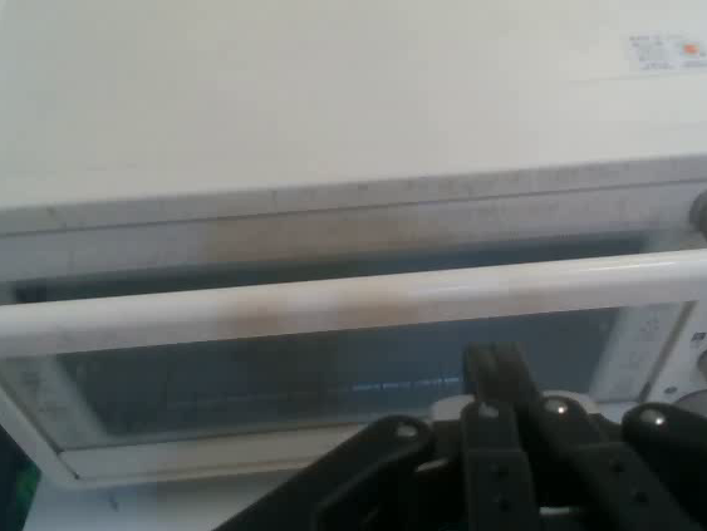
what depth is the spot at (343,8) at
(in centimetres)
41 cm
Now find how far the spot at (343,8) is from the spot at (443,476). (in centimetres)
33 cm
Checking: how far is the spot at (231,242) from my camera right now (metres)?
0.35 m
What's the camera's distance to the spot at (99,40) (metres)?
0.40 m
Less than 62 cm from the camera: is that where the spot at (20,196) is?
yep
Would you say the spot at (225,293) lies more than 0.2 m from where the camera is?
yep
